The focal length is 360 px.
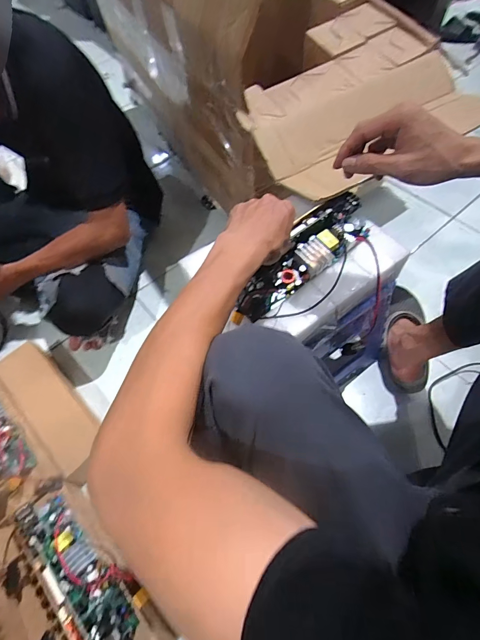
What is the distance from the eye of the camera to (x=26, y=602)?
0.597m

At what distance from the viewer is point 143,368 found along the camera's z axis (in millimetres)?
279

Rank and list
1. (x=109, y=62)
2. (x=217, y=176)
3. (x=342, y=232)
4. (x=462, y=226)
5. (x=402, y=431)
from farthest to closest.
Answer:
(x=109, y=62), (x=462, y=226), (x=217, y=176), (x=402, y=431), (x=342, y=232)

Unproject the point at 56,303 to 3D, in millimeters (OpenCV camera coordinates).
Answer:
(-352, -32, 698)

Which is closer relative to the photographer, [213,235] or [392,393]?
[392,393]

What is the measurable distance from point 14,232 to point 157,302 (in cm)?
37.4

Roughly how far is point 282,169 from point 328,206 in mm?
107

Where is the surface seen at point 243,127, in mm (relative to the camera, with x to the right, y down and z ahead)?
(6, -310, 588)

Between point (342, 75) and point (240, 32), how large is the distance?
0.810ft

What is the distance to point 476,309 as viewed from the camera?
553 millimetres

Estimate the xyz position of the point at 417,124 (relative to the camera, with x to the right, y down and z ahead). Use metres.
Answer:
(0.166, -0.183, 0.342)

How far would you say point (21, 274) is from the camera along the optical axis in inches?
29.66

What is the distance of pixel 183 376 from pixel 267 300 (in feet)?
0.890

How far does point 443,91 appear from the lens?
2.115 feet

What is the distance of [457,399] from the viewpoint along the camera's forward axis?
73.2cm

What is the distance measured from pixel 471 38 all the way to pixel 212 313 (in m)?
1.927

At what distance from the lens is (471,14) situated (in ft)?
5.497

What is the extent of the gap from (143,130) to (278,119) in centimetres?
92.4

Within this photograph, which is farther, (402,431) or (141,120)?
(141,120)

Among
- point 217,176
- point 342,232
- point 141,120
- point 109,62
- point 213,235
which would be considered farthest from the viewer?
point 109,62

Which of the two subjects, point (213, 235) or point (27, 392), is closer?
point (27, 392)

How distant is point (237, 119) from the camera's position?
1.931 ft

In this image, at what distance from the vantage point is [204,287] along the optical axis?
331mm
